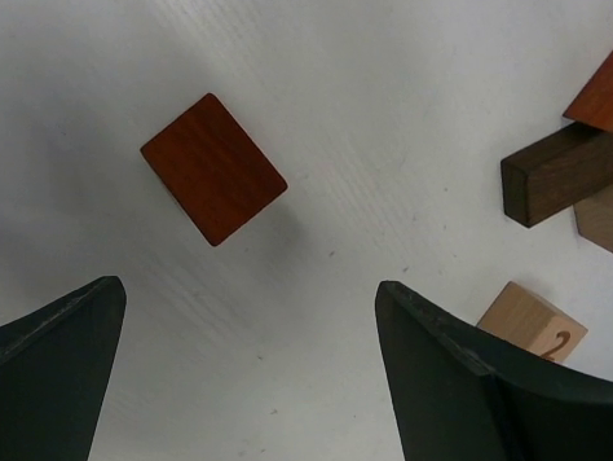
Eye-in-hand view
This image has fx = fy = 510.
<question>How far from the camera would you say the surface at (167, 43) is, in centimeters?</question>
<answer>14.4 centimeters</answer>
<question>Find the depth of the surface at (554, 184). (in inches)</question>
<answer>8.5 inches</answer>
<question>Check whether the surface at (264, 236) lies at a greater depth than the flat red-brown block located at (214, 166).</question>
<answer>Yes</answer>
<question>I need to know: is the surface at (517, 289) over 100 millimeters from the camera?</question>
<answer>Yes</answer>
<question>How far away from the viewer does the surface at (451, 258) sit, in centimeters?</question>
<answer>23.3 centimeters</answer>
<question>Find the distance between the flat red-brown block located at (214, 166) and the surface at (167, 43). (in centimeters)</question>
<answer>3.8 centimeters</answer>
